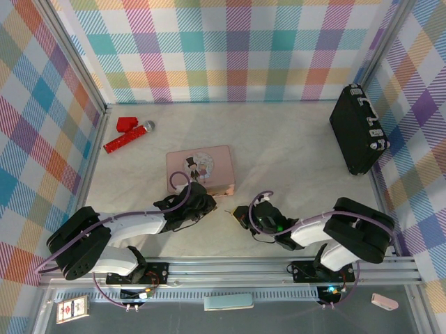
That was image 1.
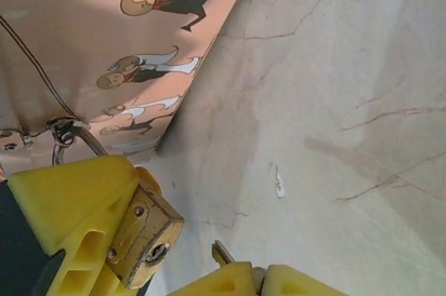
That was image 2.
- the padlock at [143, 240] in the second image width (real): 0.020 m
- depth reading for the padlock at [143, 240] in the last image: 0.141 m
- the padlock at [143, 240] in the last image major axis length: 0.034 m
